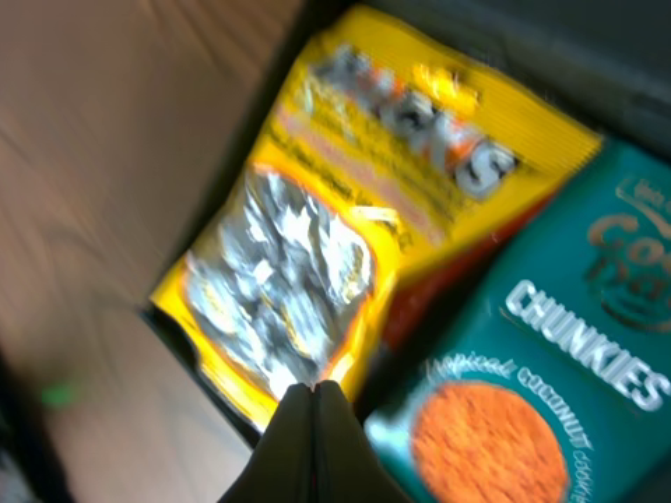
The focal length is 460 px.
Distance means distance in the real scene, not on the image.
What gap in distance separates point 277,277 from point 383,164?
2.23 inches

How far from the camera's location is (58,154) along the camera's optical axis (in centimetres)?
39.2

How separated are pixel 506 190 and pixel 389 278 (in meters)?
0.046

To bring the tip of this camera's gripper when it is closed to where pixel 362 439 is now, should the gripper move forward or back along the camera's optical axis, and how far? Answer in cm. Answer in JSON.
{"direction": "back", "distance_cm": 2.7}

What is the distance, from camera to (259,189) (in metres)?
0.173

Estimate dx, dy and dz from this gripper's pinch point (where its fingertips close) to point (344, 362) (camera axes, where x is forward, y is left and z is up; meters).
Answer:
(0.063, -0.009, -0.004)

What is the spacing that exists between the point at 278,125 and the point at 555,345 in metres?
0.127

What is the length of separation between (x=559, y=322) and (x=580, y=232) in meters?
0.031

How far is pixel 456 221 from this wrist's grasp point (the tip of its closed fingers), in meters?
0.079

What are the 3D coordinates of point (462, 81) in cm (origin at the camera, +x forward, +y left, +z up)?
(15.9, -4.3, 5.9)

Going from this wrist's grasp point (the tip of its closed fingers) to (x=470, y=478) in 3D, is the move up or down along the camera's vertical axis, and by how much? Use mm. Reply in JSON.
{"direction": "down", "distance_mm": 53}

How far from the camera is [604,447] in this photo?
0.517 ft

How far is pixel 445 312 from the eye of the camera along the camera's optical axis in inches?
7.25

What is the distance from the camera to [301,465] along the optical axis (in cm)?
6.2

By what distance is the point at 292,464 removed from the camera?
6.1 cm

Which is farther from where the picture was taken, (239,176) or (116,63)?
(116,63)

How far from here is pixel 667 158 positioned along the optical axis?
150mm

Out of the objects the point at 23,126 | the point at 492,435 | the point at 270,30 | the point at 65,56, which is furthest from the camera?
the point at 23,126

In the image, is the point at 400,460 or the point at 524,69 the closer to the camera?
the point at 524,69

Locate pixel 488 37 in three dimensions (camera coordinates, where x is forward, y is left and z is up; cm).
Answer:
(14.7, -4.9, 6.9)

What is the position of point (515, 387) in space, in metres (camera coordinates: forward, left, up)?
(0.168, -0.065, -0.049)

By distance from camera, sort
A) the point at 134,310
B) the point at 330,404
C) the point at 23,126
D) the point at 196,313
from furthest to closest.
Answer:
the point at 23,126, the point at 134,310, the point at 196,313, the point at 330,404

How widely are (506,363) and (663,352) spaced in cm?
4.7

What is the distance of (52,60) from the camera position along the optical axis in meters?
0.394

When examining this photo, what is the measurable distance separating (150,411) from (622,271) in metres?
0.320

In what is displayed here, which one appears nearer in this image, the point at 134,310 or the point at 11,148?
the point at 134,310

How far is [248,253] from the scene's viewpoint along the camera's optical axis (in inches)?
6.96
